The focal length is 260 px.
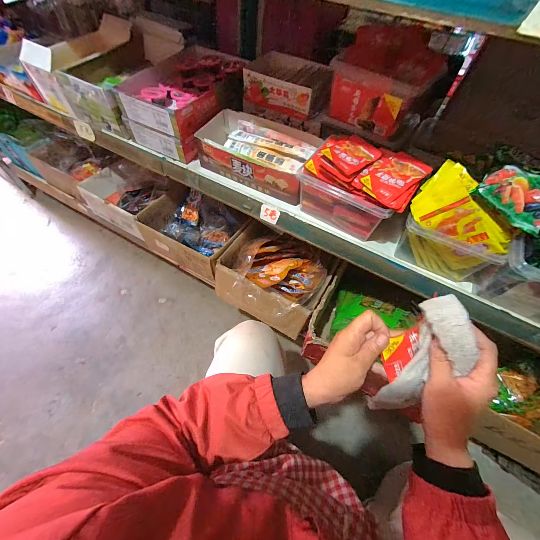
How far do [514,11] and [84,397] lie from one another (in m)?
1.11

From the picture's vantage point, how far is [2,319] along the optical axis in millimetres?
843

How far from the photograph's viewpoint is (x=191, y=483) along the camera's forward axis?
195 mm

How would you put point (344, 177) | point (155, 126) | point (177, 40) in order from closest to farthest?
point (344, 177)
point (155, 126)
point (177, 40)

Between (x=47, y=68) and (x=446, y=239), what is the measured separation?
35.32 inches

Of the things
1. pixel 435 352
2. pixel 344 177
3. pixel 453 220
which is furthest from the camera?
pixel 344 177

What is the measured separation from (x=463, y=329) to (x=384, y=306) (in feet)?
1.17

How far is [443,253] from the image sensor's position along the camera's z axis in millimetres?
445

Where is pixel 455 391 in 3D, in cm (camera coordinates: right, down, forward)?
(19.5, 12.8, 27.1)

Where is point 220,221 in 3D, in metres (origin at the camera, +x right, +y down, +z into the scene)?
(-0.153, -0.151, 0.799)

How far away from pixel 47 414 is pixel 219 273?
2.055 ft

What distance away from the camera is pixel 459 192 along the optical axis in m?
0.36

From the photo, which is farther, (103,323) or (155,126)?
(103,323)

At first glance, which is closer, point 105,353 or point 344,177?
point 344,177

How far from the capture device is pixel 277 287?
64.4 cm

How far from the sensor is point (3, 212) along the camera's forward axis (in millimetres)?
1248

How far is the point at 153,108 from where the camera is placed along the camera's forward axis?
1.733ft

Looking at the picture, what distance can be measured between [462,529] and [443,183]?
41.5 centimetres

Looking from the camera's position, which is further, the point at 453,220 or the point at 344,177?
the point at 344,177

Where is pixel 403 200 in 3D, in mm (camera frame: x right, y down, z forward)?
(220, -114, 426)

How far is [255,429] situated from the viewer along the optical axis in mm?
287

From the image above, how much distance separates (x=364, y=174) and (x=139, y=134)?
53.0 centimetres

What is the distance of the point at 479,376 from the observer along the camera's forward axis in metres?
0.27
